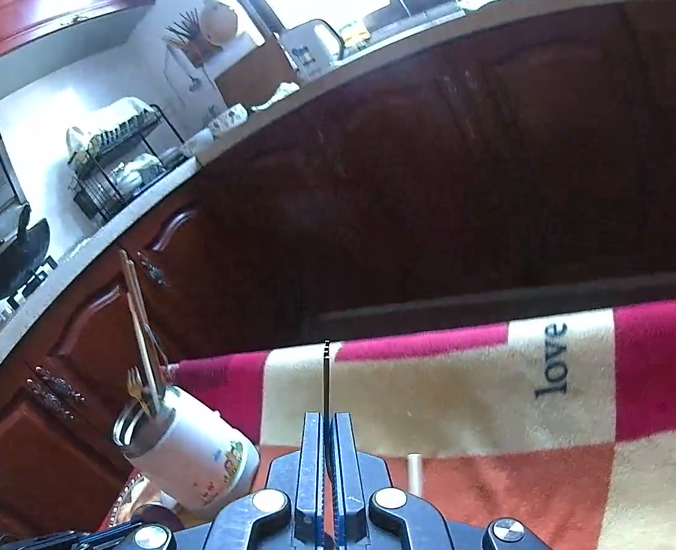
| camera-to-point at [326, 271] distance | 1.249 metres |
| depth excess of the point at [240, 223] over the point at [30, 320] | 0.608 metres |
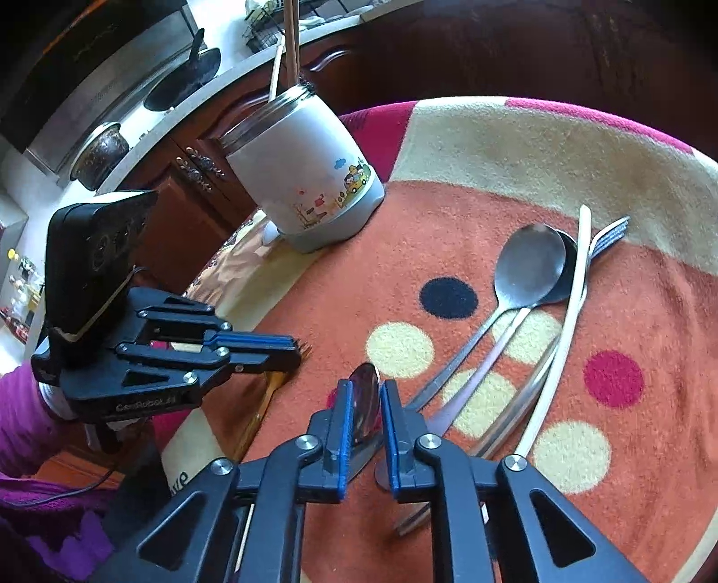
| camera-to-point at [315, 365] distance | 0.168 metres |
| depth excess of the point at [474, 125] over the point at [419, 495] | 0.104 metres |
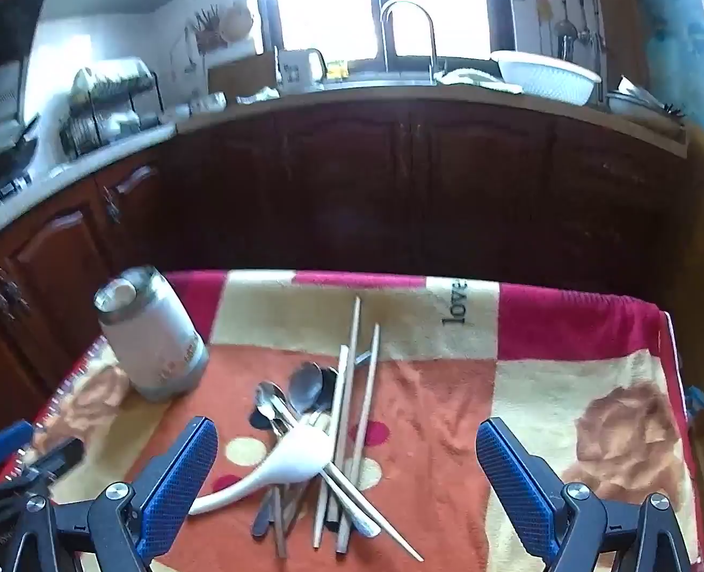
| camera-to-point at [274, 291] distance | 0.400 metres |
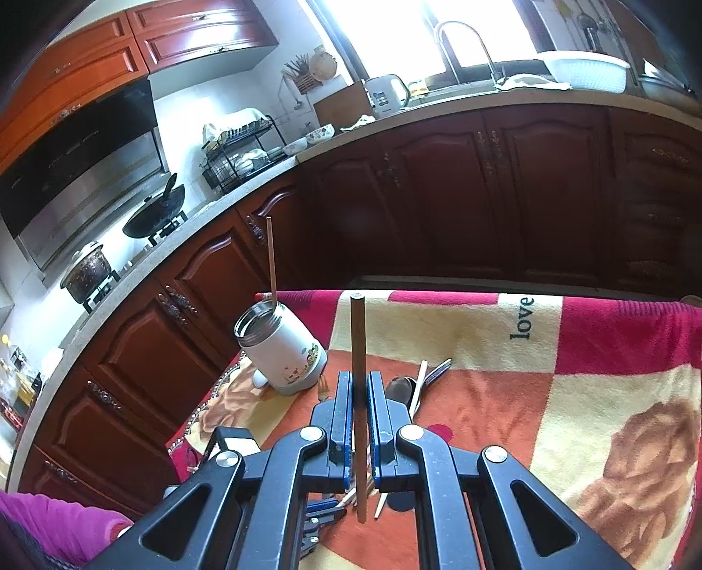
| camera-to-point at [182, 190] distance | 0.881 metres |
